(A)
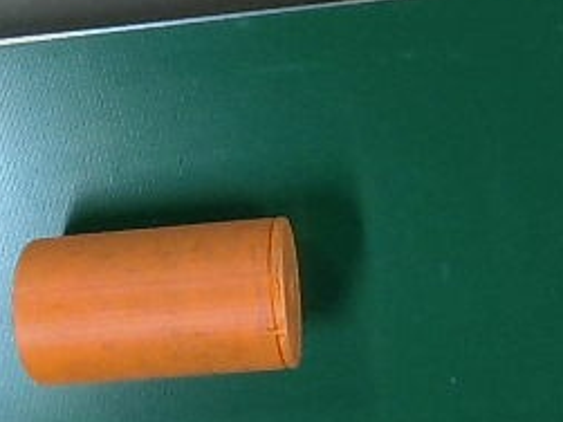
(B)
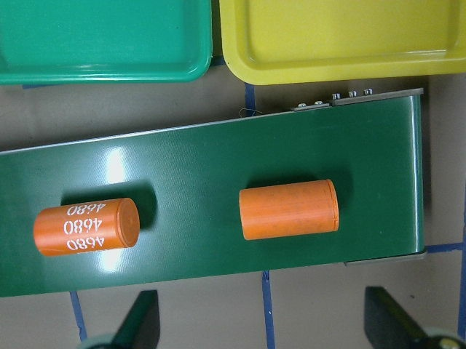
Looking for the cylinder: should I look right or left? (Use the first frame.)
Left
